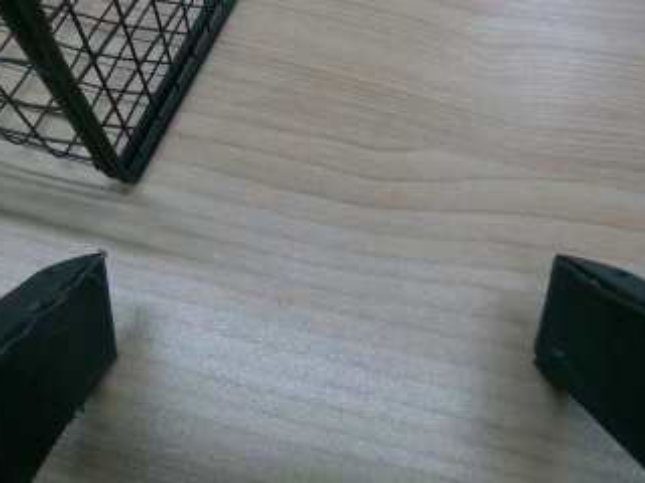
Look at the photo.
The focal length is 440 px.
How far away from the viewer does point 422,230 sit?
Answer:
111 mm
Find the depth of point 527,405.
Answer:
94 mm
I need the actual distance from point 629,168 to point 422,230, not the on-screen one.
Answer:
62 mm
